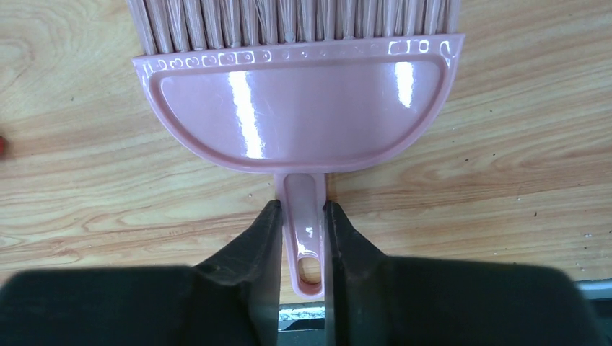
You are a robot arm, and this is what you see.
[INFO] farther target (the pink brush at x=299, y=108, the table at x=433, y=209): the table
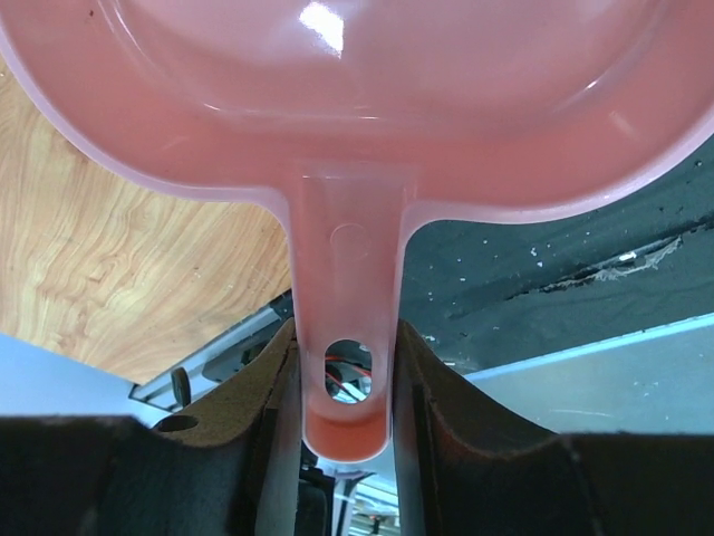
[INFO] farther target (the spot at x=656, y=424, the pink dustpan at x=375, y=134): the spot at x=656, y=424
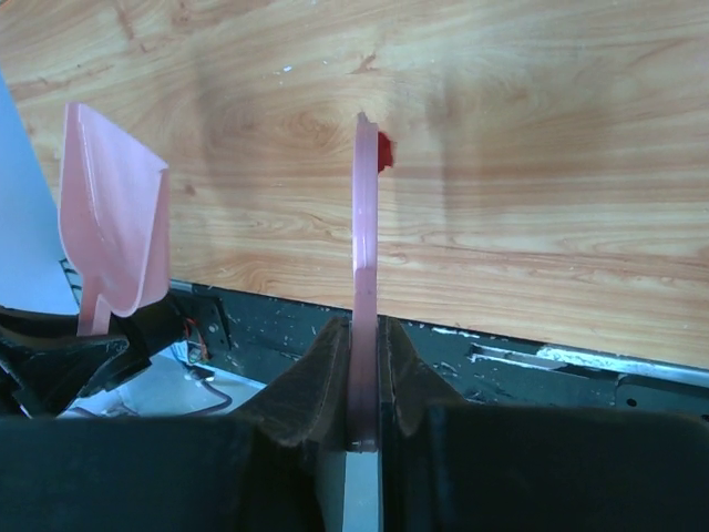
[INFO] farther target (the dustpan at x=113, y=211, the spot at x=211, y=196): the spot at x=211, y=196
